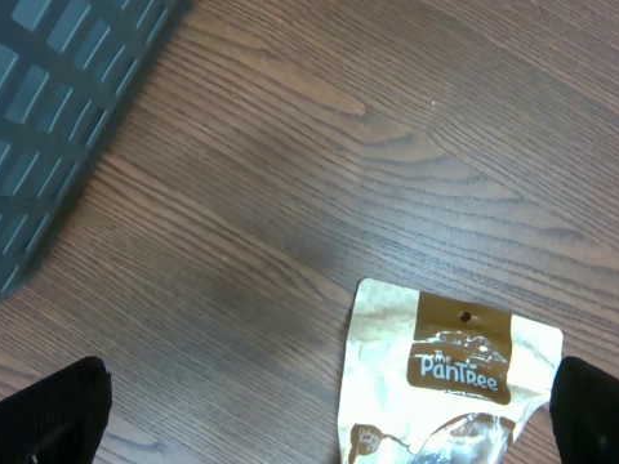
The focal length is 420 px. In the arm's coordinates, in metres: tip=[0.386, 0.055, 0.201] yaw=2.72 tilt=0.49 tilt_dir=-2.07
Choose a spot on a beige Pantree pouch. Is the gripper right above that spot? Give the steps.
Beige Pantree pouch: at (453, 361)
Spot straight below the gripper: (309, 288)
Offset right in the image ≈ 0.097 m
Offset up in the image ≈ -0.046 m
Image right, in the arm's axes = (cos(yaw), sin(yaw)) = (cos(2.72), sin(2.72)) = (-0.912, 0.409)
Image up, in the arm's axes = (-sin(yaw), cos(yaw)) = (-0.409, -0.912)
Move = offset right * image right + offset up * image up = 0.097 * (-0.912, 0.409) + (-0.046) * (-0.409, -0.912) = (-0.070, 0.082) m
New position = tip + move = (0.386, 0.055) + (-0.070, 0.082) = (0.316, 0.137) m
Distance to move = sqrt((-0.070)^2 + 0.082^2) = 0.108 m
Lined up (within 0.02 m)? 0.108 >= 0.02, so no
